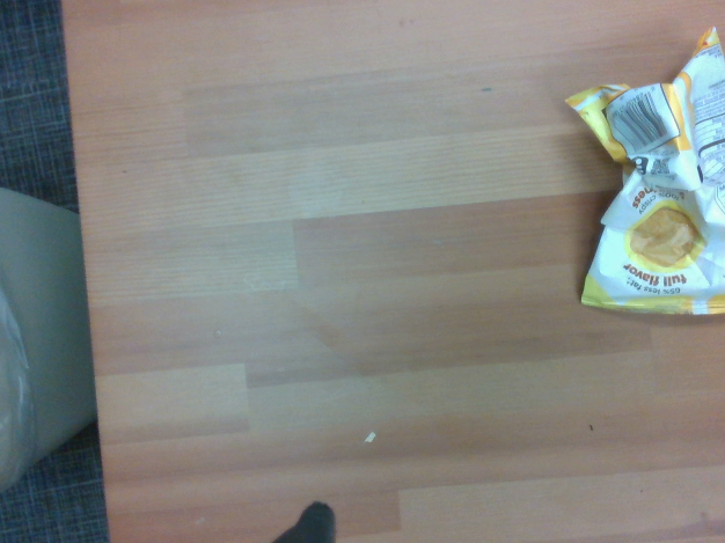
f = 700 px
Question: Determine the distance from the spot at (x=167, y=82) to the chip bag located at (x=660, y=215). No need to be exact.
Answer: I get 29 cm.

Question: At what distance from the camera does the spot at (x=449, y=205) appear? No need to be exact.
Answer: Close to 42 cm.

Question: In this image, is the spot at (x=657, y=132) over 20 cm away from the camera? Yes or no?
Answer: Yes

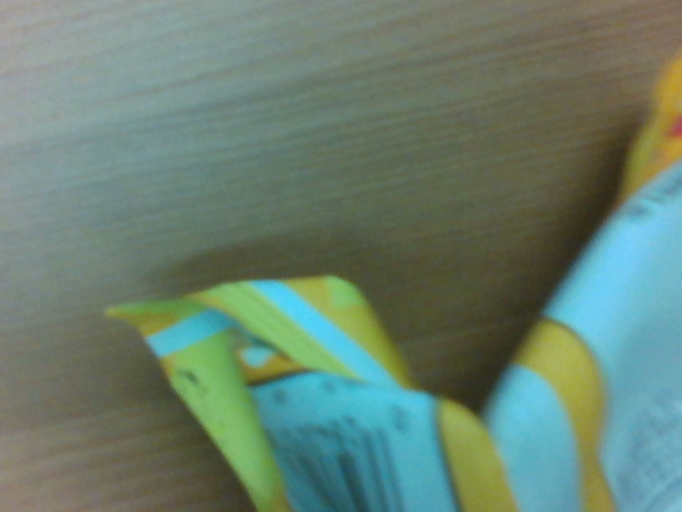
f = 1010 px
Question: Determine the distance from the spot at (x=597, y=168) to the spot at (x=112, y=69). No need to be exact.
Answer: I get 7 cm.

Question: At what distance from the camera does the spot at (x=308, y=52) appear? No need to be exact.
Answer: Close to 13 cm.

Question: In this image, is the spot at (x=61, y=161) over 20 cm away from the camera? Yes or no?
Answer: No

